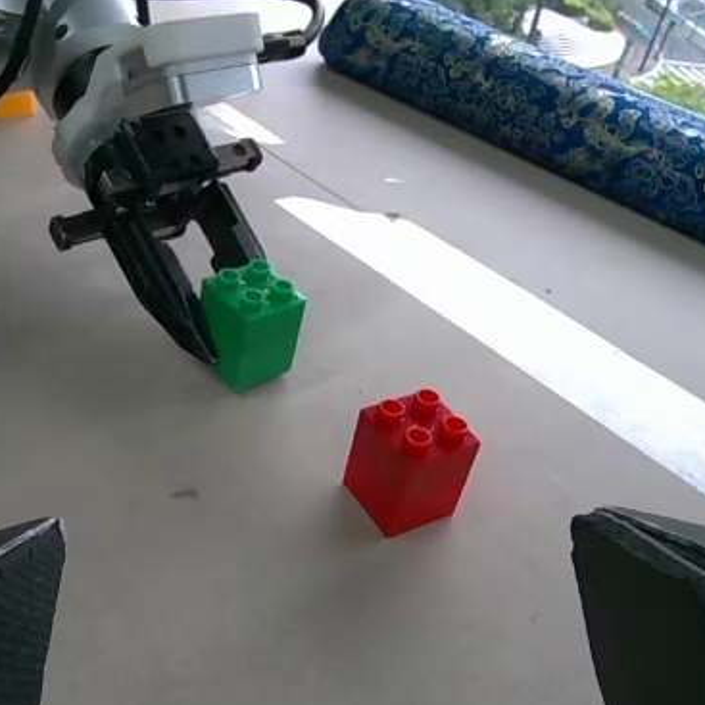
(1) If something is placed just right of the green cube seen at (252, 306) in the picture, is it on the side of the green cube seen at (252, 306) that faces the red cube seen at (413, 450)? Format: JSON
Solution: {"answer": "yes"}
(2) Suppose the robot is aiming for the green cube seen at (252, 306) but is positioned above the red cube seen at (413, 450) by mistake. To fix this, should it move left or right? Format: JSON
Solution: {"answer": "left"}
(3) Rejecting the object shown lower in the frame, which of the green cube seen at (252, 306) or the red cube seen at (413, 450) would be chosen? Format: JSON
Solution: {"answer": "the green cube"}
